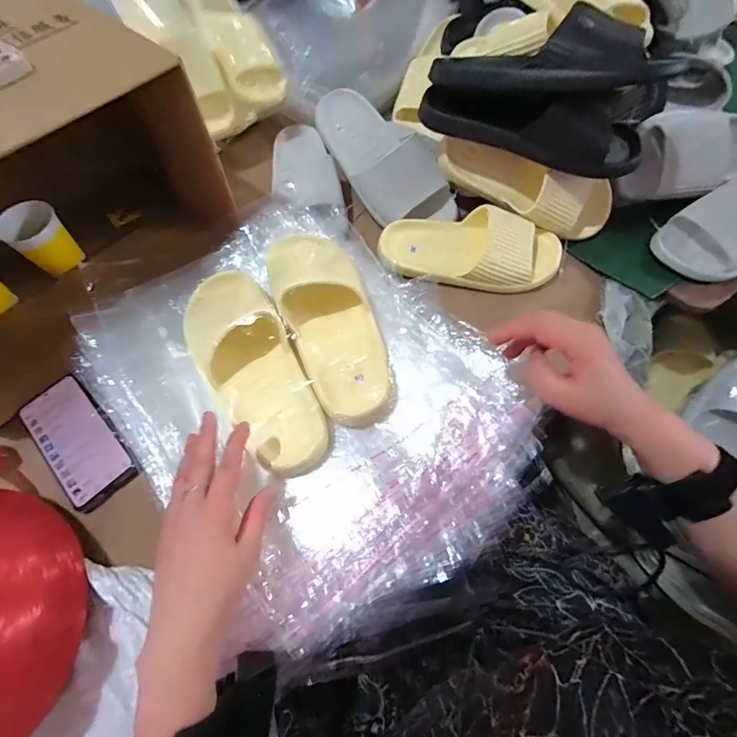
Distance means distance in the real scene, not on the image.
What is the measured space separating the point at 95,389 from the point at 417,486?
14.59 inches

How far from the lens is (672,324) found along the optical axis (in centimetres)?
73.5

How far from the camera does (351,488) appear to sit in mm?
400

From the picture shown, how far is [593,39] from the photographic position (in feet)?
1.34

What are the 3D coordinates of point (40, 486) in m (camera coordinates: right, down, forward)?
(-0.382, 0.137, 0.467)

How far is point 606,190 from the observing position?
21.66 inches

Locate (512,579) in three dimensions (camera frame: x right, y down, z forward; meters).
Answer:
(0.176, 0.258, 0.492)

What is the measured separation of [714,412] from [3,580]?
86.2 cm

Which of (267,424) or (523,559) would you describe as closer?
(267,424)

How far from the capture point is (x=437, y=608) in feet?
1.35

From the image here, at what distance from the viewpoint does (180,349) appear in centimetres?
45.0

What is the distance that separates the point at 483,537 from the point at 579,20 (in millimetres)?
546

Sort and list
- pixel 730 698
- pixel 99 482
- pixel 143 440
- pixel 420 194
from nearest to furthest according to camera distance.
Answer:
pixel 730 698
pixel 143 440
pixel 99 482
pixel 420 194

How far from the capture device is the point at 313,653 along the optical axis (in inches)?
13.88

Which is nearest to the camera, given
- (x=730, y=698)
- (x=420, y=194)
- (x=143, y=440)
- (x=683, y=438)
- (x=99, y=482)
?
(x=730, y=698)

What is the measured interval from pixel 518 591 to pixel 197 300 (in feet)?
1.71

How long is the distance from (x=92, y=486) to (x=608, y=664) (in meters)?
0.50

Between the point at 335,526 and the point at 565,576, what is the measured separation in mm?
311

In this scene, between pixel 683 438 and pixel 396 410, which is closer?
pixel 683 438

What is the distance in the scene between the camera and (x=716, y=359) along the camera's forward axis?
722 millimetres

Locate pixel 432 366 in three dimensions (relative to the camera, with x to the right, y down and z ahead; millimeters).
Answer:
(72, -2, 454)

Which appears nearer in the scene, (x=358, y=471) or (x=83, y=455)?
(x=358, y=471)

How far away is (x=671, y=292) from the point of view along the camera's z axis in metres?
0.55
